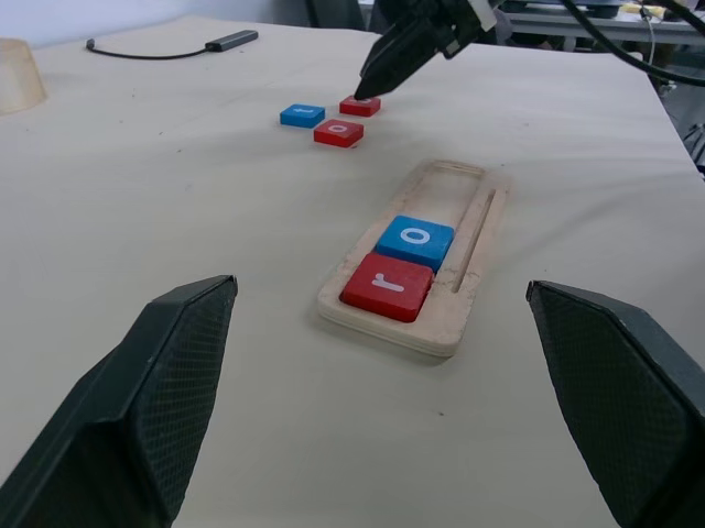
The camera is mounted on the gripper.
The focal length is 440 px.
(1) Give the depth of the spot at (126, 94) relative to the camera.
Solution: about 42.6 centimetres
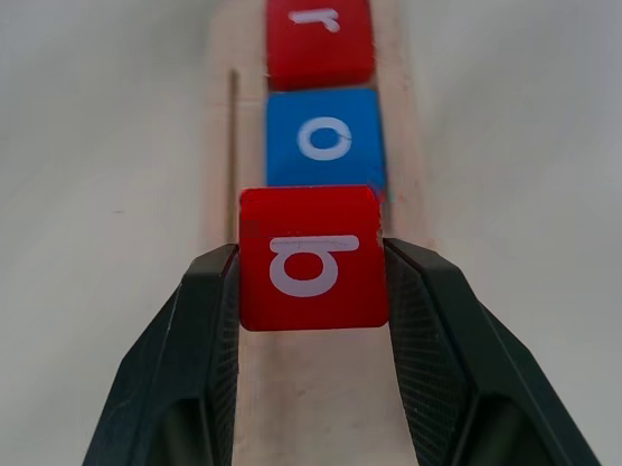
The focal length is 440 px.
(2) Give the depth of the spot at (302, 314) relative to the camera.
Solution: about 9.2 centimetres
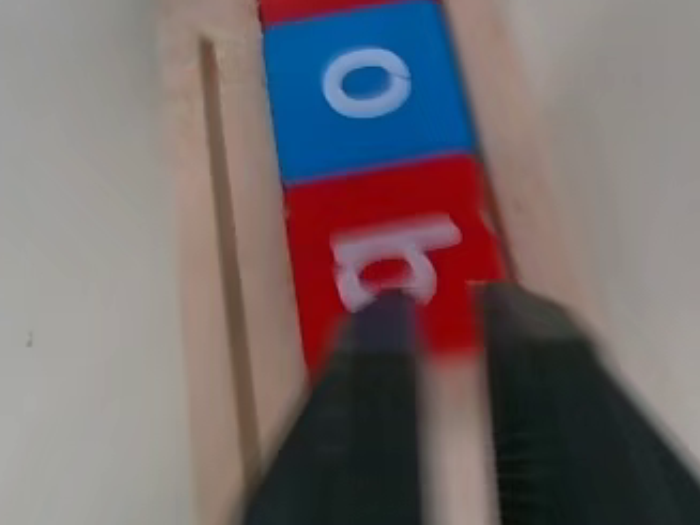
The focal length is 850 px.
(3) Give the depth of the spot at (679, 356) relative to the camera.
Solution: about 12.7 centimetres
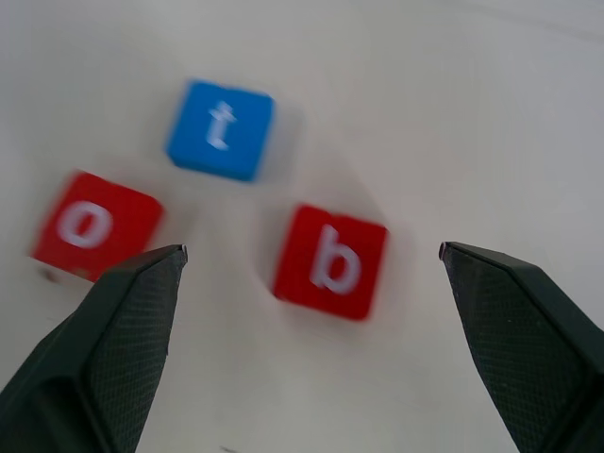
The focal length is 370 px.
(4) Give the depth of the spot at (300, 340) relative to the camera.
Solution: about 12.4 centimetres
